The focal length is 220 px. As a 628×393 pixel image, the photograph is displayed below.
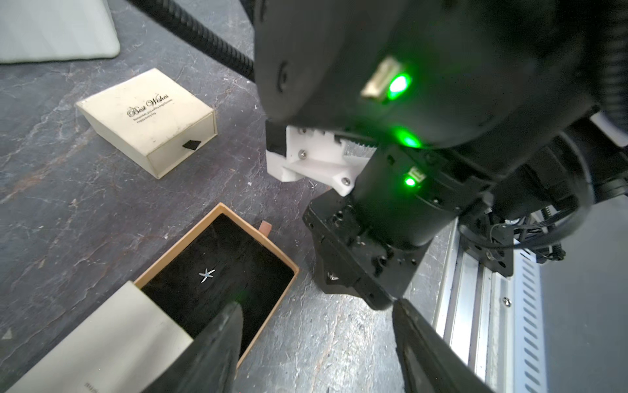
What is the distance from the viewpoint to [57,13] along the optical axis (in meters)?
0.210

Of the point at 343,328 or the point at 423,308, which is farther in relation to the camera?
the point at 423,308

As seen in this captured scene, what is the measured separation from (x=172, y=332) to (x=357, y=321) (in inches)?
5.84

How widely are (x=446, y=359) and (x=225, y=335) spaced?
0.077 m

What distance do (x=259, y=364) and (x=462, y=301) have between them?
0.223 metres

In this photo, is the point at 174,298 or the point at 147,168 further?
the point at 147,168

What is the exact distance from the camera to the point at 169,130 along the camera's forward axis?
20.3 cm

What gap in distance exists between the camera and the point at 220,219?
19.3cm

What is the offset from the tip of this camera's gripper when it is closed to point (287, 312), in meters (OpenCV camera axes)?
(-0.026, 0.049, 0.096)

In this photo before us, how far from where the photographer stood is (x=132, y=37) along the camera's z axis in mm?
295

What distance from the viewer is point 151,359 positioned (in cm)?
13.0

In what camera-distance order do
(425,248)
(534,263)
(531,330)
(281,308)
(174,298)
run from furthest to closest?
1. (534,263)
2. (531,330)
3. (281,308)
4. (174,298)
5. (425,248)

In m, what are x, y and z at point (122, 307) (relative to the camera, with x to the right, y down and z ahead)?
(-0.122, 0.068, 0.137)

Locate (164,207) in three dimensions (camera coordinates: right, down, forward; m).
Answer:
(-0.142, 0.015, 0.205)

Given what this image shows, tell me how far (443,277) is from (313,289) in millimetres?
156

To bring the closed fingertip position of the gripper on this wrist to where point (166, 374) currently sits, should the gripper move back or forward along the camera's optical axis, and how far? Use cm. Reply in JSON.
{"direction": "back", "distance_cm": 3.3}

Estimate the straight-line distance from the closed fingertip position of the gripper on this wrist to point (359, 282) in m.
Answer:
0.034

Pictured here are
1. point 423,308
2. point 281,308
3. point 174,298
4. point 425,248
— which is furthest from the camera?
point 423,308

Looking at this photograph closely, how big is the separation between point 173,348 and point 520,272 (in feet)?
1.261

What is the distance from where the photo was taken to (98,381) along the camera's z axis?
0.121m

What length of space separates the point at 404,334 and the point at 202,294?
14.5 cm

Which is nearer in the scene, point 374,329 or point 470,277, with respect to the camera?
point 374,329

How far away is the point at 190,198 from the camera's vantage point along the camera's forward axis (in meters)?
0.215

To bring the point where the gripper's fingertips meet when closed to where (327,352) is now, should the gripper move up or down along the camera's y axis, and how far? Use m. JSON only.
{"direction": "down", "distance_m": 0.078}

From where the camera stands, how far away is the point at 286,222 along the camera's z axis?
0.231 metres

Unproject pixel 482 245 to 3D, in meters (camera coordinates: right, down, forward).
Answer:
(0.209, 0.064, 0.276)

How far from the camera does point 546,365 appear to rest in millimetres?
235
